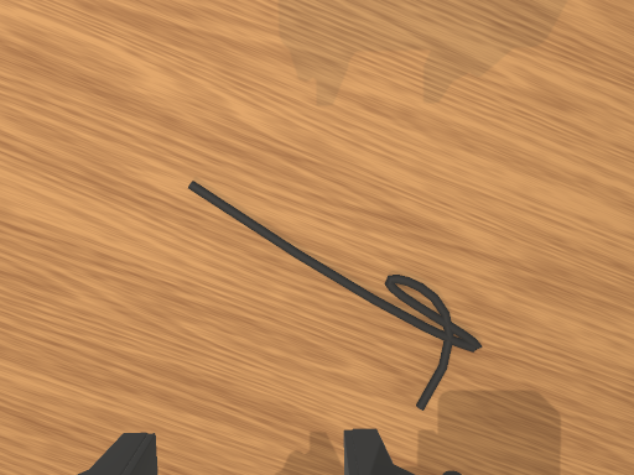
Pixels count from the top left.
Need depth of the spot at (x=123, y=342) from the camera. Answer: 33.6cm
Depth estimate for the spot at (x=165, y=250), please. Answer: 32.9cm
how far the spot at (x=437, y=124) from the spot at (x=6, y=218) Answer: 28.6cm
does the spot at (x=6, y=218) exceed 10cm in distance from the camera Answer: yes
How much distance separates the camera from the spot at (x=437, y=124)? Answer: 32.4cm
I want to know how far the spot at (x=201, y=171) is from the camera. Answer: 32.4cm
